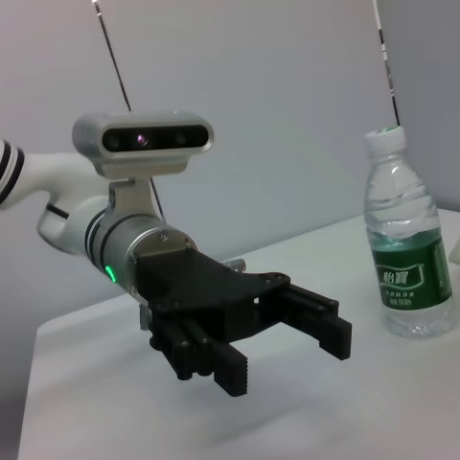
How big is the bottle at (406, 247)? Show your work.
Actual size: about 18.0 cm
Endpoints: (384, 129), (424, 337)
Apparent size = sqrt((424 - 384)^2 + (337 - 129)^2) = 212 px
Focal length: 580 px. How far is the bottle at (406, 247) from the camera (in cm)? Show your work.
Depth = focal length * actual size / apparent size = 580 * 18.0 / 212 = 49.2 cm
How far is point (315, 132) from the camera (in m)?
0.899
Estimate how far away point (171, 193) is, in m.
0.853
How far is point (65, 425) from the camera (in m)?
0.506
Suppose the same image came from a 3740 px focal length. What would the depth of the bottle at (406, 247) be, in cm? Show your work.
Depth = focal length * actual size / apparent size = 3740 * 18.0 / 212 = 317.5 cm
